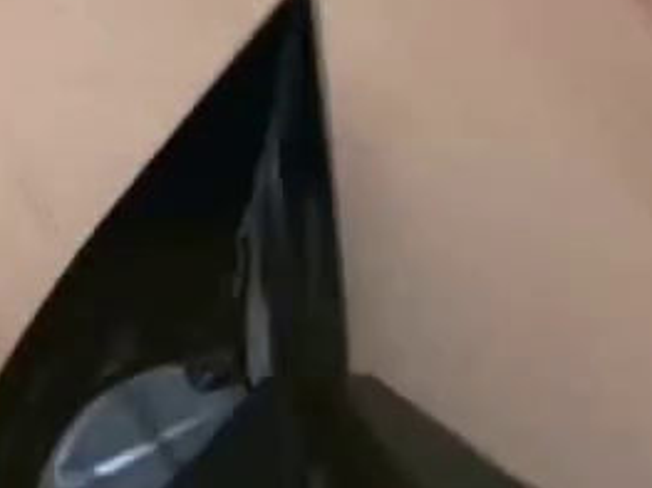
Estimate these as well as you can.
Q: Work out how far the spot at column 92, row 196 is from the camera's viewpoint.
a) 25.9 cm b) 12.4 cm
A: b
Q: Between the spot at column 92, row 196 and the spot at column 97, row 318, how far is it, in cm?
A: 2.7 cm
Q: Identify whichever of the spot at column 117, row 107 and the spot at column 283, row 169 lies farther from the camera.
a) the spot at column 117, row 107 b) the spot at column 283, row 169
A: a
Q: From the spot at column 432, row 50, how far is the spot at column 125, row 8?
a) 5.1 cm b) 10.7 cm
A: a
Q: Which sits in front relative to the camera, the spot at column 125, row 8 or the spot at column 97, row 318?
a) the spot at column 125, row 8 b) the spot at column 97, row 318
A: b
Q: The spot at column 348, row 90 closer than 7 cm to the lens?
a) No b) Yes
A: a
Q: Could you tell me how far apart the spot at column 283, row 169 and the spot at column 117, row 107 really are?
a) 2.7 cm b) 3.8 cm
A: b
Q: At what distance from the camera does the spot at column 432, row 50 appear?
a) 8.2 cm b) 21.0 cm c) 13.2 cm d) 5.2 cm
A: c
